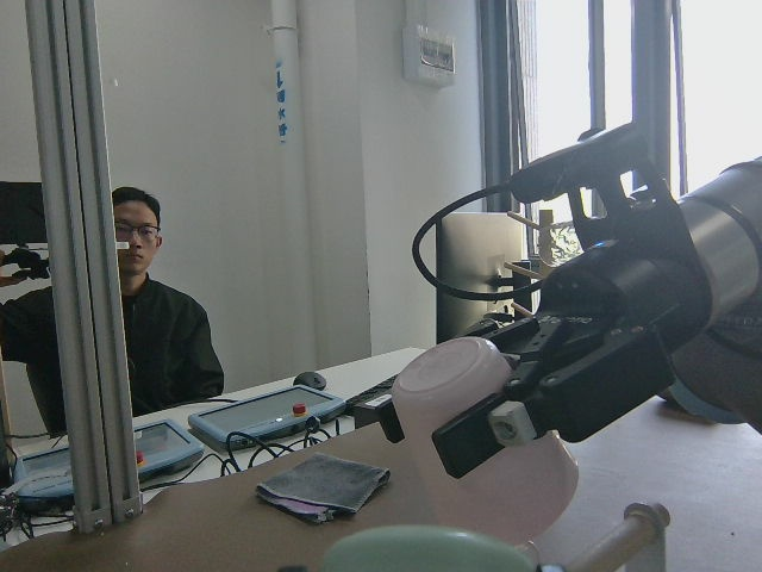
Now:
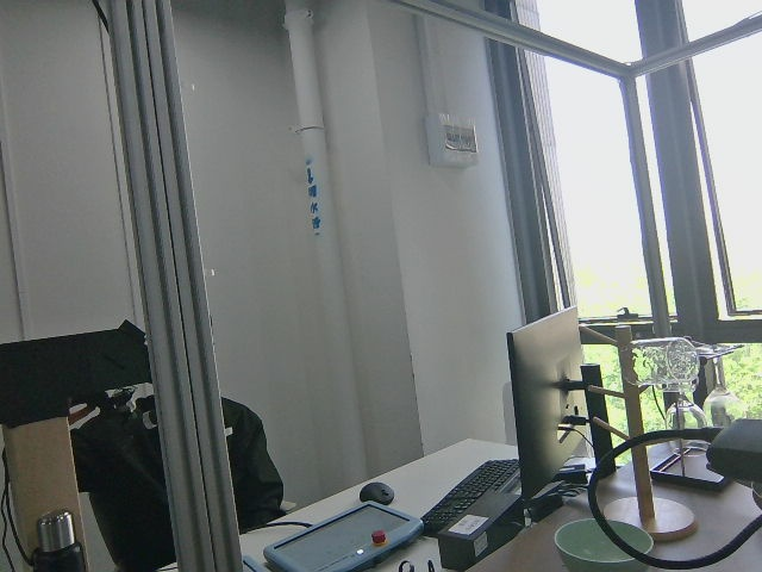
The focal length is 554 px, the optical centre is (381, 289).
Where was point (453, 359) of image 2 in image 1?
[410, 279]
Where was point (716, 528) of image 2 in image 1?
hidden
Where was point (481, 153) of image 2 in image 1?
[458, 73]
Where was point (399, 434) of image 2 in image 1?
[350, 346]
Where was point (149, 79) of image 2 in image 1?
out of view
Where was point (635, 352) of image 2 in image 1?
[553, 233]
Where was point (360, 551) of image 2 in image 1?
[279, 419]
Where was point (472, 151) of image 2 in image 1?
[448, 70]
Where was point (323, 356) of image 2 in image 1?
[281, 267]
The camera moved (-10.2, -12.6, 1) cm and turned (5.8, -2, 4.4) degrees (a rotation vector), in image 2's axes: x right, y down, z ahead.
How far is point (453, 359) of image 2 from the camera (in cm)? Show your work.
In image 1: (410, 279)
Lens distortion: small
Without the rotation = (410, 279) rotated by (-5.8, 2, -4.4) degrees = (431, 332)
Disparity in y = 332 - 359 = -27 px
Pixels from centre = 332 - 289 = 43 px
Depth = (focal length * move down - pixels from centre * move ahead) / disparity = (554 * (-12.6) - 43 * 1) / (-27) = (-6980.4 - 43) / (-27) = -7023.4 / (-27) = 260.1 cm
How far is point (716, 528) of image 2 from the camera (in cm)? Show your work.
In image 1: hidden, so can't triangulate
Depth by eye ≈ 90.0 cm
